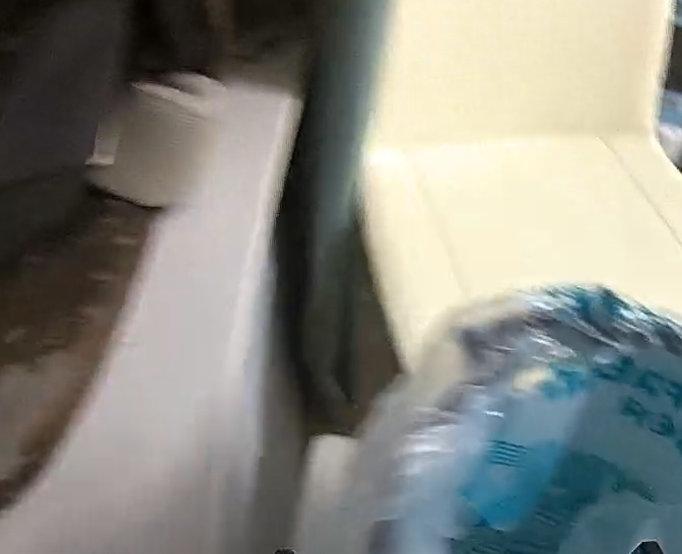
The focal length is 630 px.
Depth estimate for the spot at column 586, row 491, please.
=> 0.359 meters
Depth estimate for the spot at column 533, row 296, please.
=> 0.259 meters
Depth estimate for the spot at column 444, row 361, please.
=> 0.246 meters
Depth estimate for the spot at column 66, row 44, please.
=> 0.334 meters
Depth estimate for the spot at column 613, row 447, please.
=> 0.331 meters
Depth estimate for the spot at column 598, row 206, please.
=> 0.680 meters
